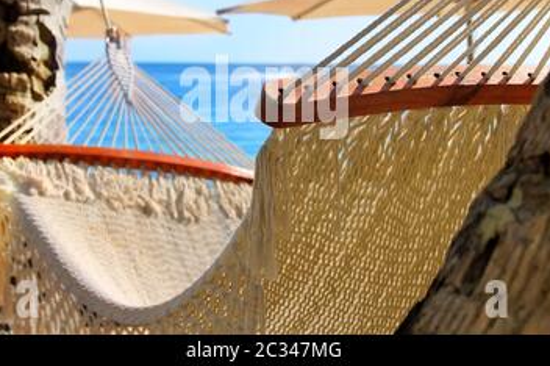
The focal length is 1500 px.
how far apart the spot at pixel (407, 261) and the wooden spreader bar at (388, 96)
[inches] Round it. Roughly 24 inches in a straight line.
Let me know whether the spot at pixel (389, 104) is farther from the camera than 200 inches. no
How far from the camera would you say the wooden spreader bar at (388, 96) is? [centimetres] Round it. The camera is 430 centimetres from the wooden spreader bar at (388, 96).
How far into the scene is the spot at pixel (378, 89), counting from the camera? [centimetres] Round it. It's about 430 centimetres away.
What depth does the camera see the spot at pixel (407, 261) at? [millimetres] I'd estimate 4617 millimetres.
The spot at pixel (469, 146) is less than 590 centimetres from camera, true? yes
